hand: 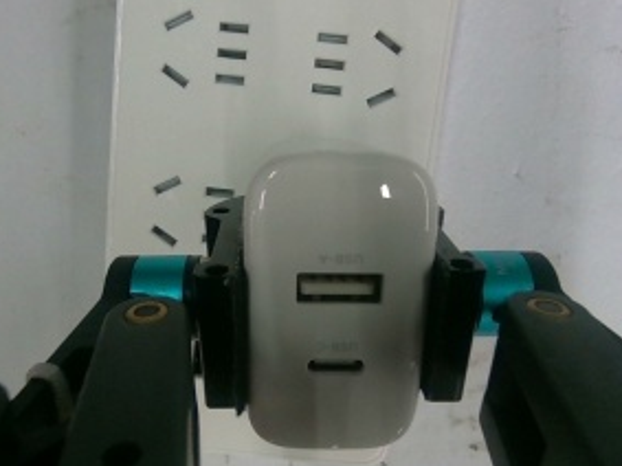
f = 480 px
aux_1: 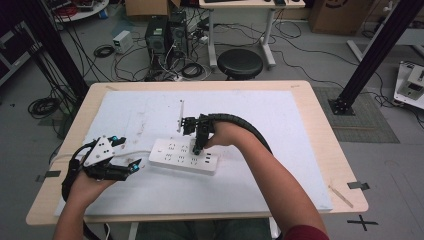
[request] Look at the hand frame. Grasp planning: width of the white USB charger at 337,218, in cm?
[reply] 3.4
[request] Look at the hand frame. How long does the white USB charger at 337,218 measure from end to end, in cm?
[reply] 5.9
